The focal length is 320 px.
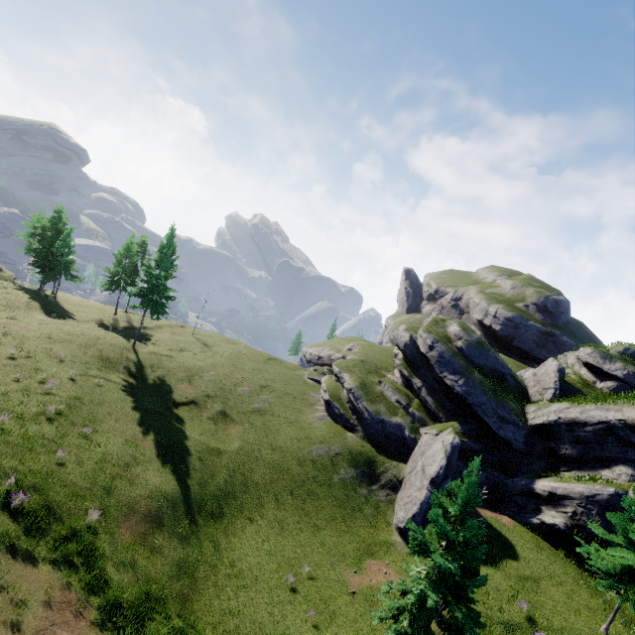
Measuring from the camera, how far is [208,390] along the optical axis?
1425 inches

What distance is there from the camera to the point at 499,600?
1948 cm

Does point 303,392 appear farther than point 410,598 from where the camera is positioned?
Yes

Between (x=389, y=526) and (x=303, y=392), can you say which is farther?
(x=303, y=392)

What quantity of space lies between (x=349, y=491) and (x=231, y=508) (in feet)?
34.8

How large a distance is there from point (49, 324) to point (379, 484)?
3785cm

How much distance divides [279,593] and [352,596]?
4.47m

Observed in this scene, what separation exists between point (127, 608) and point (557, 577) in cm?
2576

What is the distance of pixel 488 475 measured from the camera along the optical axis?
30.0 metres

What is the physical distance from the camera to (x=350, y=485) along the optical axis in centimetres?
2914

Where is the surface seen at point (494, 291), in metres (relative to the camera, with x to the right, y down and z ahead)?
(33.45, -4.97, 59.97)

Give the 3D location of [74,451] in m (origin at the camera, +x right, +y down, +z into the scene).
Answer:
(-14.96, 8.29, 19.58)

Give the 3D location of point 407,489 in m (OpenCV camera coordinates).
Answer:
(8.01, 15.36, 28.33)

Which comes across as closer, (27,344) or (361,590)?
(361,590)

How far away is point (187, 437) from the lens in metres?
27.3

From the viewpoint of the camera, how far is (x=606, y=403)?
2428cm

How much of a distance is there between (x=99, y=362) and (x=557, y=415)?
4232 centimetres

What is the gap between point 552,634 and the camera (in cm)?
1780

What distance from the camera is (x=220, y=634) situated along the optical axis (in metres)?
15.2

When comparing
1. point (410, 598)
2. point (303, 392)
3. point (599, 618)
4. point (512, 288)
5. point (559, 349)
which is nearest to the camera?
point (410, 598)

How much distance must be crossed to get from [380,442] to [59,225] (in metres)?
55.5

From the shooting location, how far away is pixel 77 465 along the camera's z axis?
18703 mm

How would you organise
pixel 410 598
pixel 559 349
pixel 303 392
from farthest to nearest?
pixel 559 349 > pixel 303 392 > pixel 410 598
